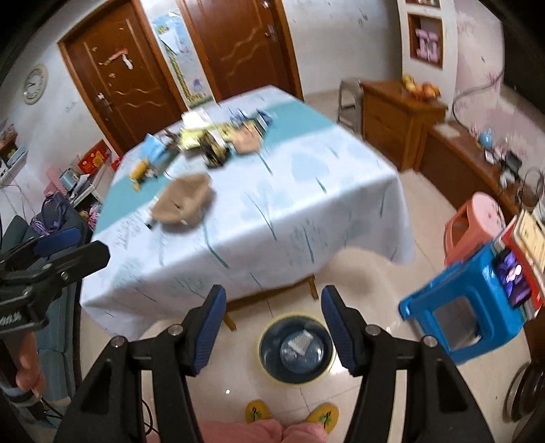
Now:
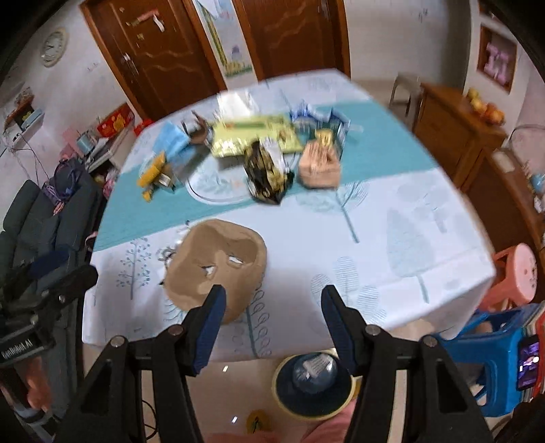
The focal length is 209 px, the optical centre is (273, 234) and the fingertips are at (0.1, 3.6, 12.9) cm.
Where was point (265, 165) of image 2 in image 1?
[210, 141]
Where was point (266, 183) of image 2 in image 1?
[213, 153]
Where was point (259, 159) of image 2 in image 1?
[206, 139]
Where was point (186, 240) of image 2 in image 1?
[166, 190]
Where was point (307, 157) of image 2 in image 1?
[237, 135]
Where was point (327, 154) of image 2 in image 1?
[251, 132]
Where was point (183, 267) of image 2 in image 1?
[164, 205]
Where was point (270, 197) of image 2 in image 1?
[217, 162]
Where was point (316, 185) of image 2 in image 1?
[245, 151]
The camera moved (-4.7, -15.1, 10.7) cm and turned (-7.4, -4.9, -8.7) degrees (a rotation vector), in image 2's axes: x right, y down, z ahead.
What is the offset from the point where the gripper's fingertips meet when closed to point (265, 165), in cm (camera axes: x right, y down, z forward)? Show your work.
Match in image 1: (210, 141)
Lens distortion: too large to triangulate
Depth ≈ 22.2 cm
Right of the camera ≈ -0.8 cm
Down from the camera ≈ -7.7 cm
Offset = (right, down, depth) - fingertips = (-0.8, -7.7, 22.2) - (0.1, 3.6, 12.9) = (-0.9, -11.3, 9.3) cm
Is that point where the fingertips would close? no
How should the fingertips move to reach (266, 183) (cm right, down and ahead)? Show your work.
Match in image 1: (213, 153)
Lens distortion: too large to triangulate
Depth ≈ 23.3 cm
Right of the camera = (x - centre x) × depth / focal length = (266 - 273) × 23.3 / 209 = -0.8 cm
Down from the camera = (y - centre y) × depth / focal length = (183 - 234) × 23.3 / 209 = -5.7 cm
Offset = (right, down, depth) - fingertips = (-0.8, -5.7, 23.3) - (0.1, 3.6, 12.9) = (-0.9, -9.3, 10.4) cm
Is that point where the fingertips would close? no
